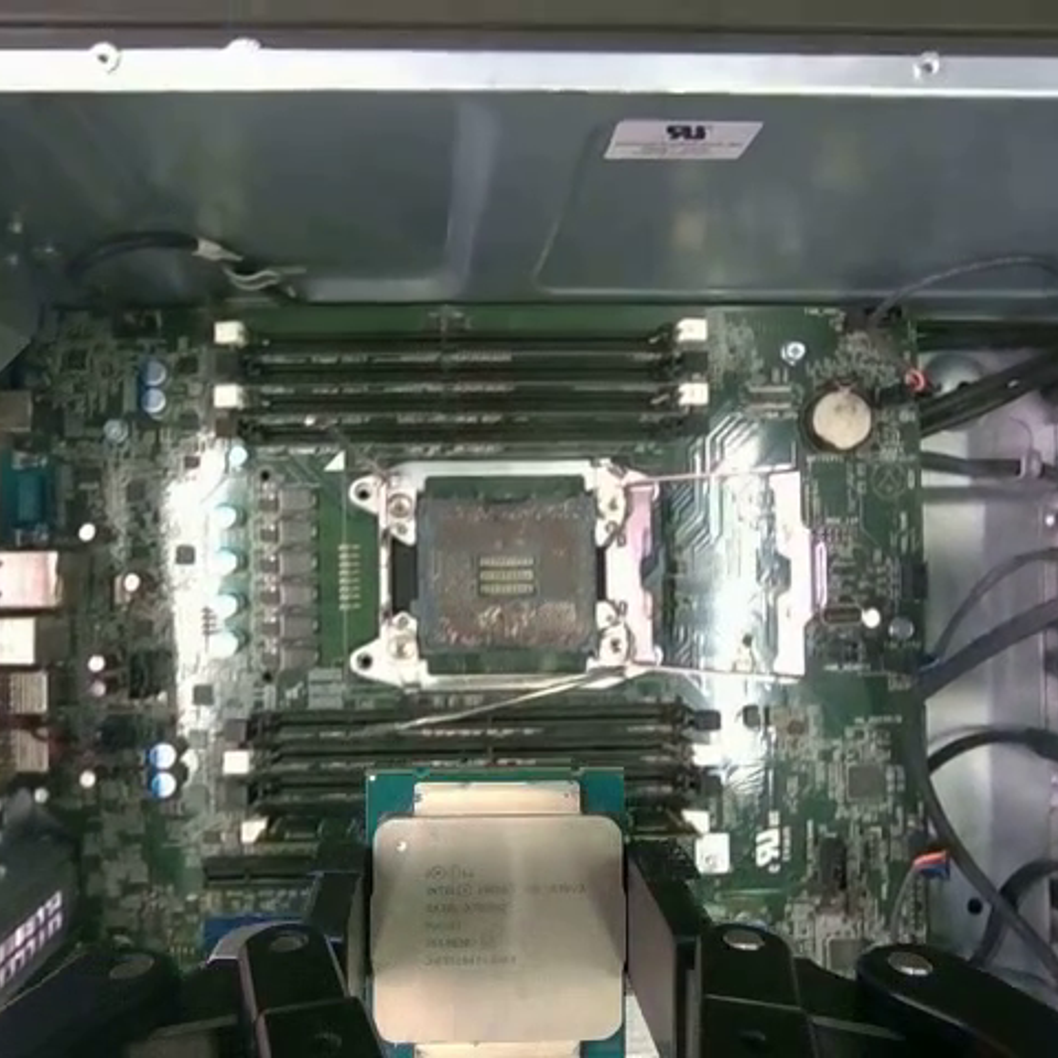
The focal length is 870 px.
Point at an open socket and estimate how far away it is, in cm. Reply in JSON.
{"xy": [508, 574], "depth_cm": 29.1}
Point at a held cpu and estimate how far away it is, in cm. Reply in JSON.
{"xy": [497, 922], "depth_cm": 14.4}
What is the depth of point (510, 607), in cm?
29.1
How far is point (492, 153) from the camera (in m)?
0.192
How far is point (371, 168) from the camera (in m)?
0.204
